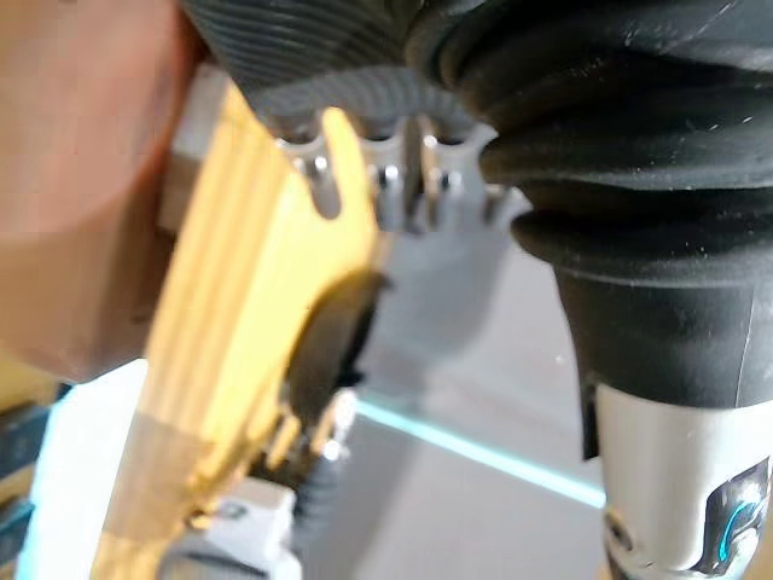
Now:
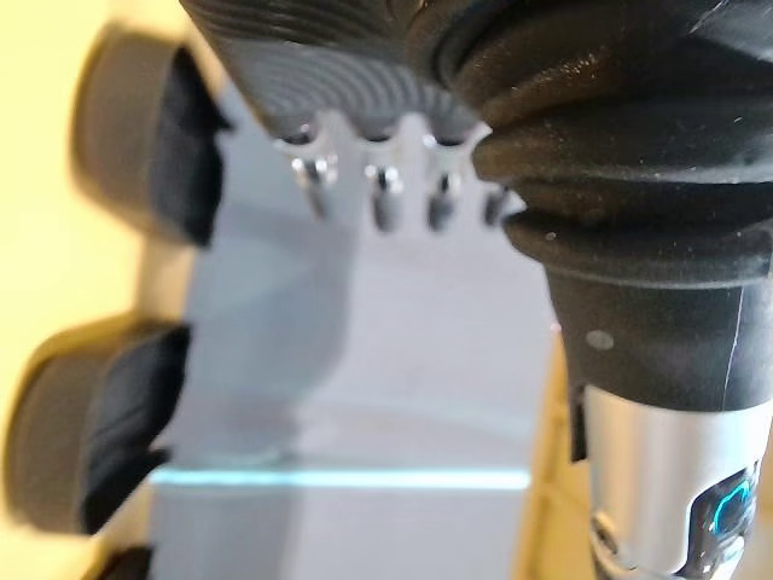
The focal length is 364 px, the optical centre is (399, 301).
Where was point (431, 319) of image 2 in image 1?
hidden
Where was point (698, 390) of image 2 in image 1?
on the gripper
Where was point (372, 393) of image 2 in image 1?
[500, 378]
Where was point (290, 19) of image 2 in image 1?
on the gripper
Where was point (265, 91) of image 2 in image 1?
on the gripper
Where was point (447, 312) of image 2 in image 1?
hidden
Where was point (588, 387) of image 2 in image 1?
on the gripper
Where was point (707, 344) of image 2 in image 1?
on the gripper
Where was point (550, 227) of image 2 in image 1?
on the gripper
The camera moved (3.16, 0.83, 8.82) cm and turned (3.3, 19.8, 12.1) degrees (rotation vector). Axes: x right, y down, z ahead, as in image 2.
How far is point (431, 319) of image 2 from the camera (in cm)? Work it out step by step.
In image 1: hidden, so can't triangulate
Depth by eye ≈ 80.6 cm
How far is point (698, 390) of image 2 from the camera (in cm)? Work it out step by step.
In image 1: it moves with the camera, so can't triangulate
Depth by eye ≈ 5.5 cm
